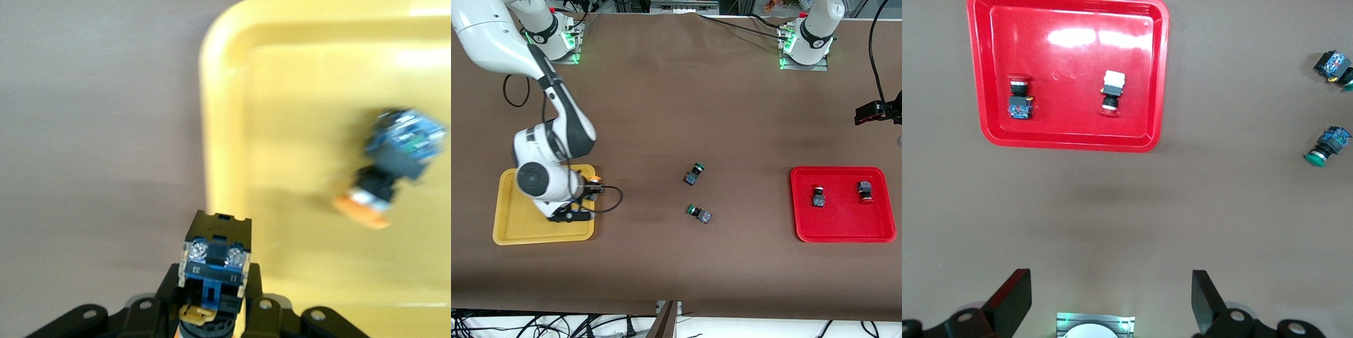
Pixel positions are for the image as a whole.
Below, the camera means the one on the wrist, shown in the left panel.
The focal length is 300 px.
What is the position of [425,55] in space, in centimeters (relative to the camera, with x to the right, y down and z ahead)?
(13.7, -7.8, 20.1)

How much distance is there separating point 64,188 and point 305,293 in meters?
0.223

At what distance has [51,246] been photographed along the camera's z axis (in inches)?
10.58

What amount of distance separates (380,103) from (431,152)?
0.156 feet

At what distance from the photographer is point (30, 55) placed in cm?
22.2

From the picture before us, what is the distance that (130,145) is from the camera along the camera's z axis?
23.7 cm

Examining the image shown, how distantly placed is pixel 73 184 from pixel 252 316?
0.198 m

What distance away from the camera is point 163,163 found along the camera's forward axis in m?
0.239

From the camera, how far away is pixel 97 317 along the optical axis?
0.109 meters

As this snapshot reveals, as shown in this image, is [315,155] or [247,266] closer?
[247,266]

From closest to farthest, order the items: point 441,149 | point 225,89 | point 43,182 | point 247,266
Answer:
point 247,266, point 225,89, point 441,149, point 43,182

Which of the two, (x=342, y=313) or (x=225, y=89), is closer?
(x=225, y=89)

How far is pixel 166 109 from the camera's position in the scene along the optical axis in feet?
0.742

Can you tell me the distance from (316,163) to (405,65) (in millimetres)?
90

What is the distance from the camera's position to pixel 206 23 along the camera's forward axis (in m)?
0.207

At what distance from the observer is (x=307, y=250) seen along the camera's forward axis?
0.251 m

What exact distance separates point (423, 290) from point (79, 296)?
1.012 ft

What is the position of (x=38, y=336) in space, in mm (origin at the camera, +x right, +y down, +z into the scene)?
(-61, 55, 99)

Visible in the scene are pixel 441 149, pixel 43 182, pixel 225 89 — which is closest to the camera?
pixel 225 89

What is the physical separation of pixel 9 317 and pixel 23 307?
0.070ft

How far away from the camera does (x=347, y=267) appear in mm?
254

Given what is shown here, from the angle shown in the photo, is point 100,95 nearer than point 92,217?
Yes

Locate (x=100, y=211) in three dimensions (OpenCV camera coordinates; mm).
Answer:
(-104, 35, 255)
